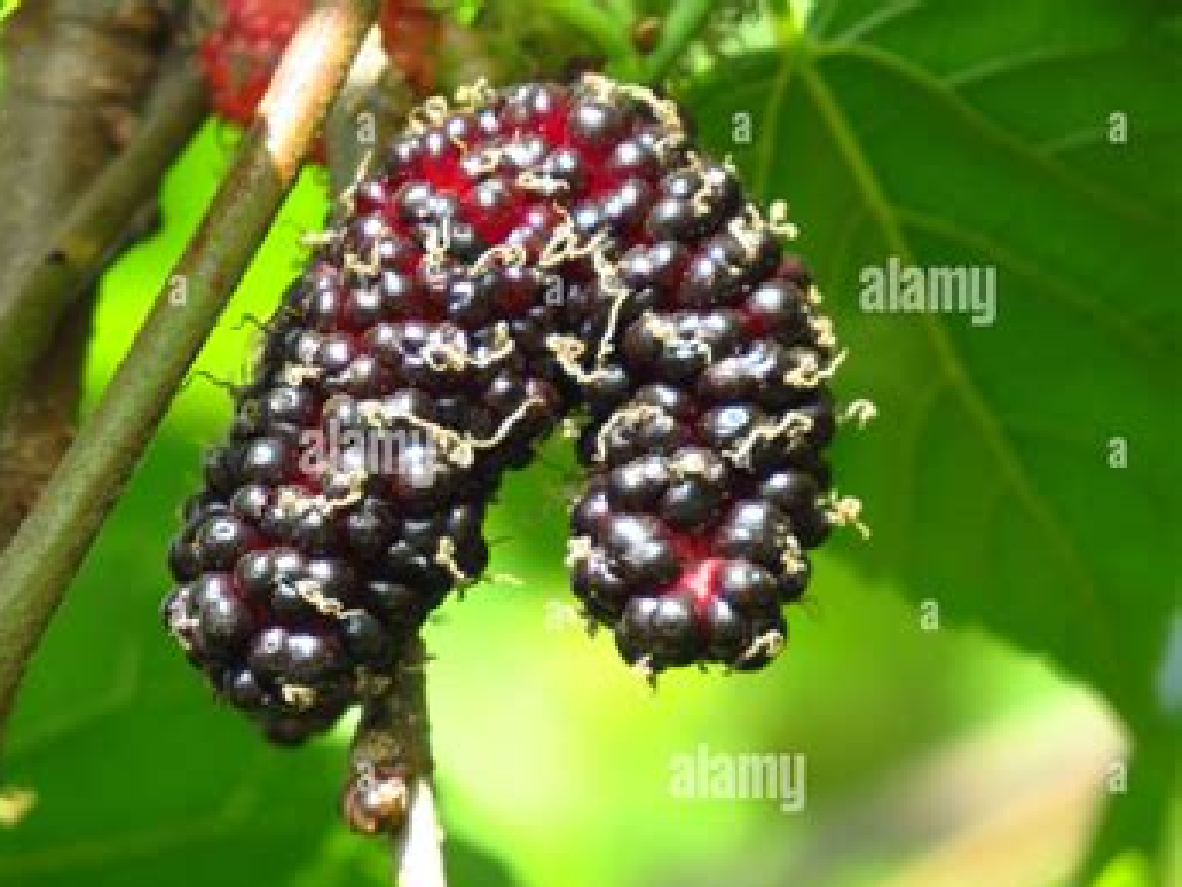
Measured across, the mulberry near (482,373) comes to 34 millimeters.
